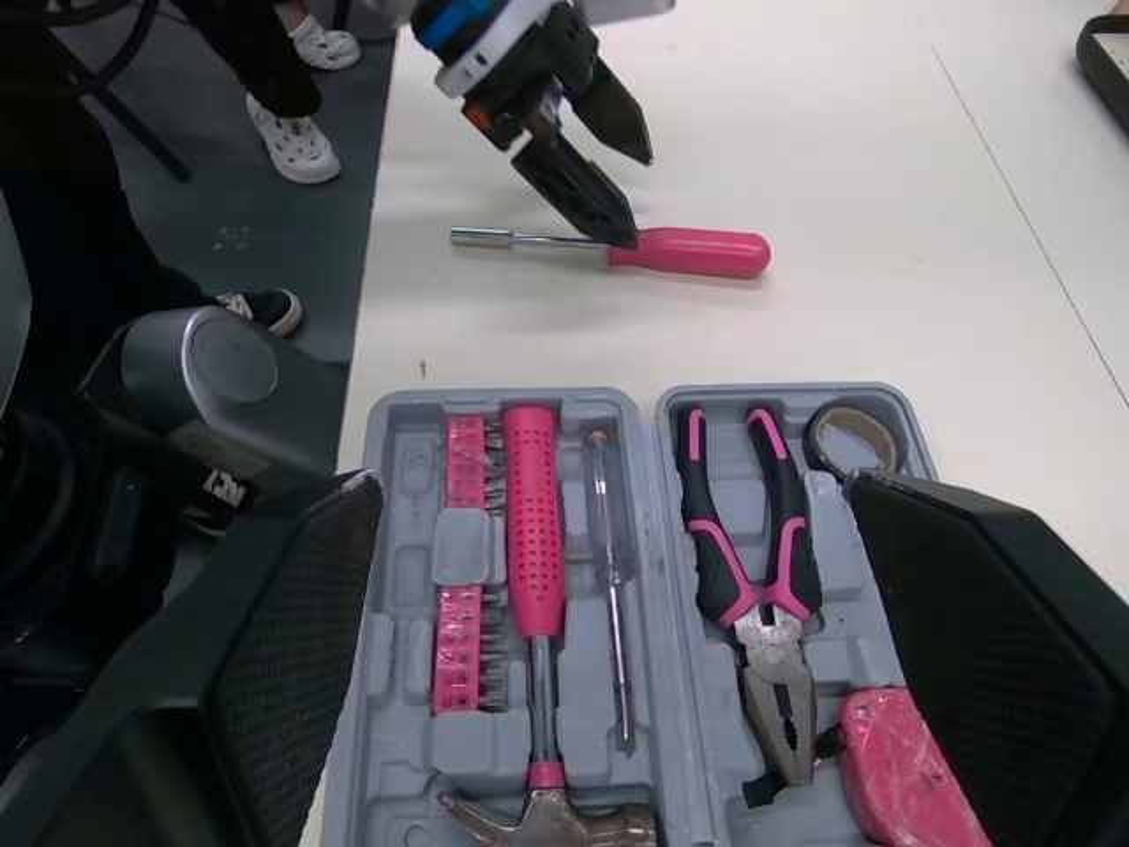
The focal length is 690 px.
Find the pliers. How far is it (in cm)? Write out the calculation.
Position in the image: (766, 622)
Opposite edges: (697, 603), (819, 583)
Apparent size = √((819 - 697)² + (603 - 583)²) = 124 px
Physical size ≈ 5.0 cm
Depth = focal length · physical size / apparent size = 690 · 5.0 / 124 = 27.8 cm
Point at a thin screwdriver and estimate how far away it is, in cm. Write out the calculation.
Position in the image: (667, 247)
Opposite edges: (452, 229), (770, 258)
Apparent size = √((770 - 452)² + (258 - 229)²) = 319 px
Physical size ≈ 17.5 cm
Depth = focal length · physical size / apparent size = 690 · 17.5 / 319 = 37.9 cm
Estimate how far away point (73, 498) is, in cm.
29.9
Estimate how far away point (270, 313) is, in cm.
118.9
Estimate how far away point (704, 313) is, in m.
0.365
